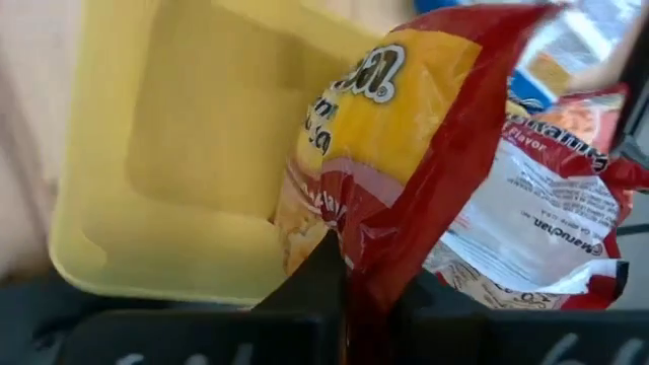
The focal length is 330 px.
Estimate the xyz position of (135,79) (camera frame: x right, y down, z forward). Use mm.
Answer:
(-89, -50, 157)

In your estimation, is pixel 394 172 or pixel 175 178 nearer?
pixel 394 172

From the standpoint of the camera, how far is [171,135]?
0.566ft

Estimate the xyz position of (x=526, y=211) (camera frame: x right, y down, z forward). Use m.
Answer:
(0.084, 0.011, 0.134)

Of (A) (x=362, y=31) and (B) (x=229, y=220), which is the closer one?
(A) (x=362, y=31)

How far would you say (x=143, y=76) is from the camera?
0.516 feet

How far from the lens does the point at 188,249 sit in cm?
19.7

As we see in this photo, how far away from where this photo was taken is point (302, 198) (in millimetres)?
110

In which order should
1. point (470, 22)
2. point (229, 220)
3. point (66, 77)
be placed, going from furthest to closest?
point (229, 220)
point (66, 77)
point (470, 22)

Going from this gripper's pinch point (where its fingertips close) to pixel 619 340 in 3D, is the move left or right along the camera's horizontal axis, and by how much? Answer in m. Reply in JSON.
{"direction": "right", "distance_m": 0.022}

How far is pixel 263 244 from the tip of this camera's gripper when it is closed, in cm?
11.4

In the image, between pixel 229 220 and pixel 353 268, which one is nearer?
pixel 353 268

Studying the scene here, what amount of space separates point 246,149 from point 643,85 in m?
0.29

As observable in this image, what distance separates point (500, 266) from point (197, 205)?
0.16m

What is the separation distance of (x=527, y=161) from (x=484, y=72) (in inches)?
3.90

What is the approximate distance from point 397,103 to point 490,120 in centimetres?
2.0

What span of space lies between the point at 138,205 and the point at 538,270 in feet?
0.65

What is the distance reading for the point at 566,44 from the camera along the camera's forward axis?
191 millimetres

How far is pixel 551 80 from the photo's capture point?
204mm

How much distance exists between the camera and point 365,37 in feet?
0.59

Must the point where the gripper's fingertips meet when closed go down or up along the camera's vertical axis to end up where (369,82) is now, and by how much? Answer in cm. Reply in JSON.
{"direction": "up", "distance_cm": 4.5}

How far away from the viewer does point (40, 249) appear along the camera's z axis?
0.18 meters

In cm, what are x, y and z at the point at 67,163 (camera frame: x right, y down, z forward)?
(-12.8, -1.0, 16.4)

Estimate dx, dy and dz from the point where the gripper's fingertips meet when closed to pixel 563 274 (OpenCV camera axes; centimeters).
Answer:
(8.3, 1.6, 1.6)

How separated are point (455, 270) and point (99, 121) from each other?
178 millimetres

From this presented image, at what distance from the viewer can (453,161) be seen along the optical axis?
0.202 feet

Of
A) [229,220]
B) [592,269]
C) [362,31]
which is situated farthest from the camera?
[229,220]
